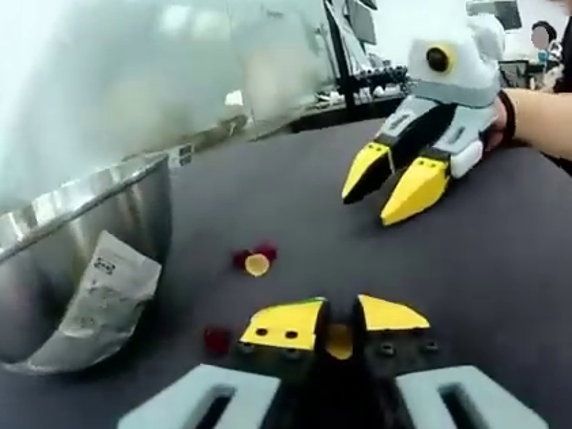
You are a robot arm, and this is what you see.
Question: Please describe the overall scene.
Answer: Two grippers with yellow-tipped jaws are positioned over a dark surface, one at the bottom of the view and another held by a person at the upper right. A few small red and yellow items lie on the surface, and a shiny metal bowl containing a pale packet stands at the left. The background is bright and appears to be an indoor workspace with assorted equipment.

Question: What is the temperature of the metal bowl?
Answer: The temperature of the bowl cannot be determined from the photo.

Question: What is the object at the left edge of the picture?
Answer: A shiny metal bowl.

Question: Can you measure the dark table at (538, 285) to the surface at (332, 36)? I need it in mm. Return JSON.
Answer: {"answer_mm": 1034}

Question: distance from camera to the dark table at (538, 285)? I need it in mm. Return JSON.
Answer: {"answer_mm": 90}

